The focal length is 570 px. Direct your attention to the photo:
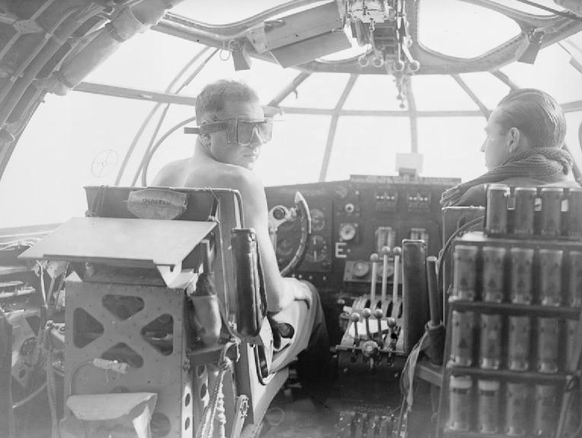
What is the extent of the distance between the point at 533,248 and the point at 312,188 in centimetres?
215

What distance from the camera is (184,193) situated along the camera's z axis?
1.69m

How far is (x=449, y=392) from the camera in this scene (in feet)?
4.67

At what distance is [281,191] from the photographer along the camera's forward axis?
3.46m

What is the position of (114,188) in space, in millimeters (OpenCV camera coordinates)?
(-548, -94, 1756)

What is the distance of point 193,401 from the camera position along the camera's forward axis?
5.54 ft

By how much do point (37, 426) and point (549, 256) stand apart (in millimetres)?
1941

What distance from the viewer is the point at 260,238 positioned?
6.36 feet

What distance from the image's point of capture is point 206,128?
6.73 ft

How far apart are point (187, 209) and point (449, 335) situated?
0.83 meters

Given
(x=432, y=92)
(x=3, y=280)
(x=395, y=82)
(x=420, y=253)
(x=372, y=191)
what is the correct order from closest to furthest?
1. (x=420, y=253)
2. (x=3, y=280)
3. (x=372, y=191)
4. (x=395, y=82)
5. (x=432, y=92)

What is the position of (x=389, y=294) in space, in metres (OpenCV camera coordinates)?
(0.56, 0.43, 3.22)

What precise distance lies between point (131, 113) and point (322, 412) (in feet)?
11.6

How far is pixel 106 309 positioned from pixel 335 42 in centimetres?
265

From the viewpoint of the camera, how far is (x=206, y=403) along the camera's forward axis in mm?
1760

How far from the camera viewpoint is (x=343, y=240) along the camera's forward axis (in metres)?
3.41

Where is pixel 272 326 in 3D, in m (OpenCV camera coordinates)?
(-0.07, 0.41, 2.15)

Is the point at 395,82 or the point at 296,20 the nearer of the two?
the point at 296,20

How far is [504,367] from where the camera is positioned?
1366mm

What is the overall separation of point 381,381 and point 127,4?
2.00 metres

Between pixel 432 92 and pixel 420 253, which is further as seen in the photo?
pixel 432 92

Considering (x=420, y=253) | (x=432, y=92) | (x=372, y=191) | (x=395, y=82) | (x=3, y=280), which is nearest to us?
(x=420, y=253)
